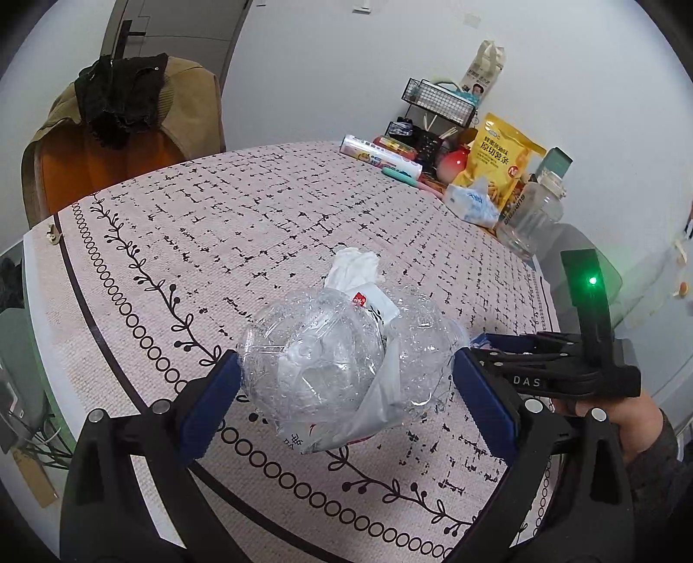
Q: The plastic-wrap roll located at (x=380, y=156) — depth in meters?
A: 0.582 m.
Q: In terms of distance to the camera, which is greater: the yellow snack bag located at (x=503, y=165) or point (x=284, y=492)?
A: The yellow snack bag located at (x=503, y=165).
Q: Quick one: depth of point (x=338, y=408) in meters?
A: 0.094 m.
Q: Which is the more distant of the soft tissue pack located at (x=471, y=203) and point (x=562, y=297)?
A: Point (x=562, y=297).
